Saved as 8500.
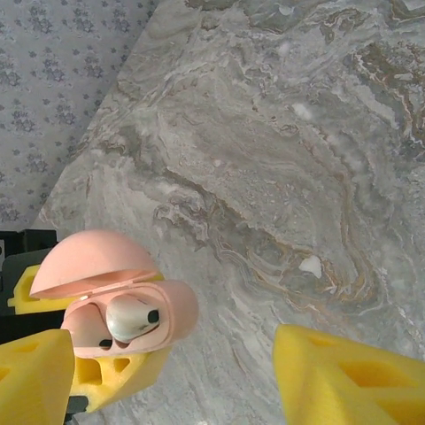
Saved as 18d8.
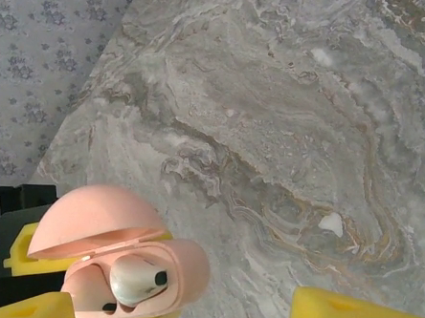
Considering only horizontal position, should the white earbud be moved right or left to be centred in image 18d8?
Right.
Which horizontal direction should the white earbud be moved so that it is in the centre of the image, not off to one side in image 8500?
Right.
